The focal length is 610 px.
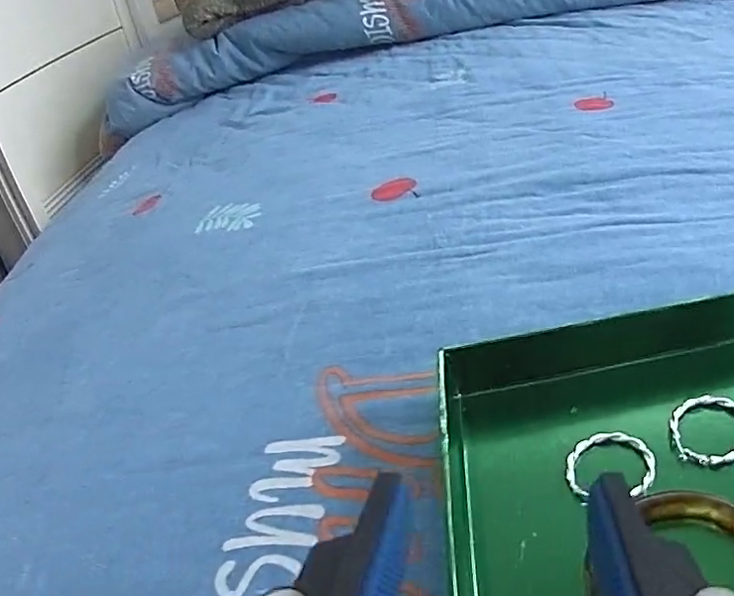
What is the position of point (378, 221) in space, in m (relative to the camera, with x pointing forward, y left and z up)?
(0.507, -0.009, 0.063)

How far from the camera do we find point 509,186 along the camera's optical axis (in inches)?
19.46

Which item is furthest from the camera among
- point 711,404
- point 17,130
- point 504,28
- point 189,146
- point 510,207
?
point 17,130

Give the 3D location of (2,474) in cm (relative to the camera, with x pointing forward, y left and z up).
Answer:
(40.3, 29.4, -12.9)

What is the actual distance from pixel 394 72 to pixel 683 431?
0.810 metres

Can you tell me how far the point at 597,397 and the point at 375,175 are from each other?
1.237 feet

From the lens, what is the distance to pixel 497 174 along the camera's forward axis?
1.704ft

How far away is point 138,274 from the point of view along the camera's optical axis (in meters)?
0.589

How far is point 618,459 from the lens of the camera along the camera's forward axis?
0.808 ft

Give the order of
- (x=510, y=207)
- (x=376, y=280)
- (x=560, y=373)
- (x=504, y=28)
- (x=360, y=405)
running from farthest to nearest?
1. (x=504, y=28)
2. (x=510, y=207)
3. (x=376, y=280)
4. (x=360, y=405)
5. (x=560, y=373)

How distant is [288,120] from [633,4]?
2.275 ft

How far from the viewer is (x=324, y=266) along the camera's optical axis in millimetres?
472

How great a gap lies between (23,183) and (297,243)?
1.096 metres

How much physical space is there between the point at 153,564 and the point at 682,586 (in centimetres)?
28.5

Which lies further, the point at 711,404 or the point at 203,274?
the point at 203,274

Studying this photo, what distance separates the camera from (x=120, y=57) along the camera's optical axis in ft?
5.461

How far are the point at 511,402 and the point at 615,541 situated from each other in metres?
0.214

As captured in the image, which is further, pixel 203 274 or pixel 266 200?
pixel 266 200

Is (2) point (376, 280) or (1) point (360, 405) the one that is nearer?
(1) point (360, 405)

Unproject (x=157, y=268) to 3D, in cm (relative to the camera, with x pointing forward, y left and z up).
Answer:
(58.5, 21.1, 3.1)

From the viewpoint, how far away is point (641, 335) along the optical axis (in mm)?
280

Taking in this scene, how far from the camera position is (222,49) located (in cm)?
116.9

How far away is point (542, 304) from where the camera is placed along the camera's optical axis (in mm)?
354
